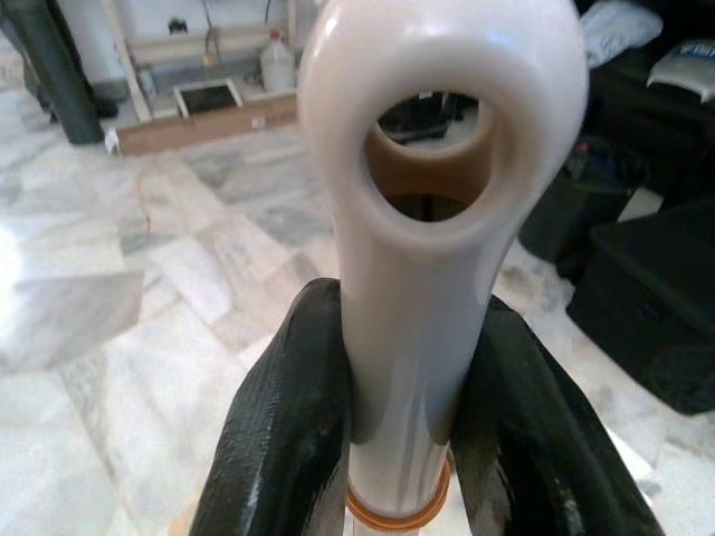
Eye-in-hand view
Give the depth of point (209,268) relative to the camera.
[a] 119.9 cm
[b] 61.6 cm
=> a
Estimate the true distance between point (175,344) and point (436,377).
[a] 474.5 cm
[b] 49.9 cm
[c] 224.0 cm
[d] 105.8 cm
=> d
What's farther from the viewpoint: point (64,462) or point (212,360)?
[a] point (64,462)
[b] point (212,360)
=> b
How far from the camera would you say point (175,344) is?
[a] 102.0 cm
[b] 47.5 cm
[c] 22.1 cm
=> a
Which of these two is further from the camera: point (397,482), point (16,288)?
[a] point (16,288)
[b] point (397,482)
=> a
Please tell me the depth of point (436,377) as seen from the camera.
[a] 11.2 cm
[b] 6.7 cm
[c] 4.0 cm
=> b
